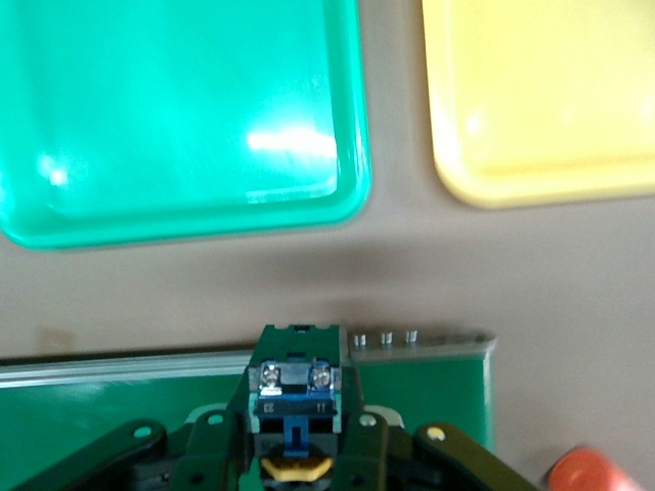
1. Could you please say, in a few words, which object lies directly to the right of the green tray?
The yellow tray.
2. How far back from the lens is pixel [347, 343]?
24.4 cm
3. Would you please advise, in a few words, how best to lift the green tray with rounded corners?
Grip its rim and keep it level.
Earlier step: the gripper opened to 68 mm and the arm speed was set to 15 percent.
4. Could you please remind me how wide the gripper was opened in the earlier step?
The gripper was opened to 68 mm.
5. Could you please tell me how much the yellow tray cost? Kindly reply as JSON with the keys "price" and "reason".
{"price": null, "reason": "The price can't be told from the photo."}
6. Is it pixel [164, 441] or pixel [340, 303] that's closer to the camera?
Pixel [164, 441]
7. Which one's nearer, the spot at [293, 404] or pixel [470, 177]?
The spot at [293, 404]
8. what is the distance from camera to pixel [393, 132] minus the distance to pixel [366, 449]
16.5 cm
